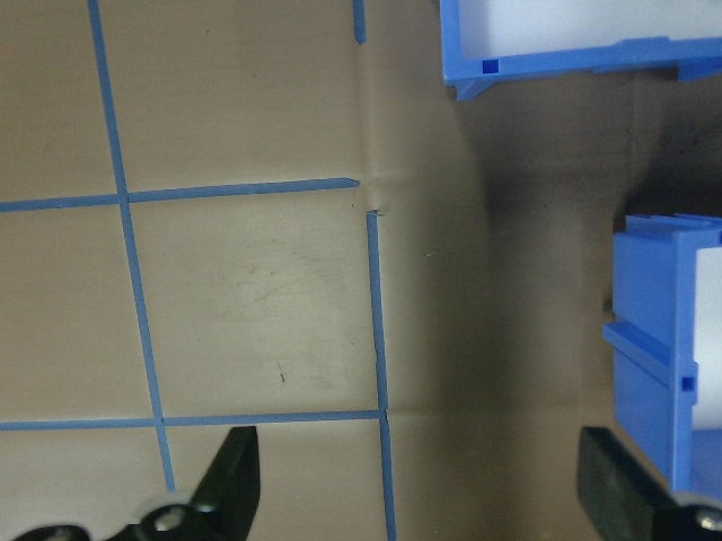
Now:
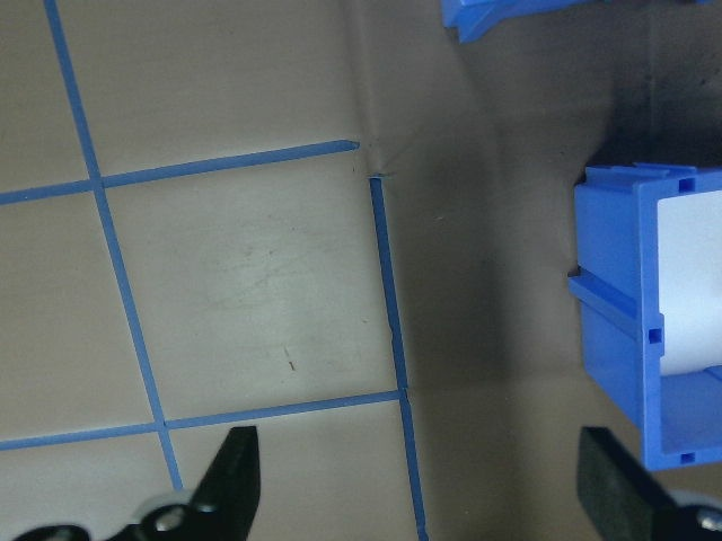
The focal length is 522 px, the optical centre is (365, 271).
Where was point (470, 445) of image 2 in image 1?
[442, 468]
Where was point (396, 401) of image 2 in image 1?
[376, 420]
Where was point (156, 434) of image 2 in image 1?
[154, 429]
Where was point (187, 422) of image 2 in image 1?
[183, 420]
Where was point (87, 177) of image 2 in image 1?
[115, 192]
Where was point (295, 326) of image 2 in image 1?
[288, 341]
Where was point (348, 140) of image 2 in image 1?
[349, 178]
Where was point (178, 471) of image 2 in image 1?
[172, 468]
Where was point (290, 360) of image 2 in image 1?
[281, 372]
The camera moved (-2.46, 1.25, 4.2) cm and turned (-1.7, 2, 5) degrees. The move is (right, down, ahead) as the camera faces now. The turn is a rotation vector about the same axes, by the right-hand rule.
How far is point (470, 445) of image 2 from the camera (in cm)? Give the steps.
Match in image 1: (442, 468)
Lens distortion: small
With the camera's turn undone = (442, 468) rotated by (1.7, -2, -5) degrees = (439, 443)
Shift in x = 439 − 470 = -31 px
Pixels from centre = 439 − 365 = 74 px
Depth = (focal length × move right − pixels from centre × move ahead) ÷ shift = (522 × (-2.46) − 74 × 4.2) ÷ (-31) = (-1284.12 − 310.8) ÷ (-31) = -1594.92 ÷ (-31) = 51.4 cm
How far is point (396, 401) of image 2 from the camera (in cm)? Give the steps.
Match in image 1: (376, 420)
Lens distortion: small
With the camera's turn undone = (376, 420) rotated by (1.7, -2, -5) degrees = (370, 403)
Shift in x = 370 − 396 = -26 px
Pixels from centre = 370 − 365 = 5 px
Depth = (focal length × move right − pixels from centre × move ahead) ÷ shift = (522 × (-2.46) − 5 × 4.2) ÷ (-26) = (-1284.12 − 21) ÷ (-26) = -1305.12 ÷ (-26) = 50.2 cm
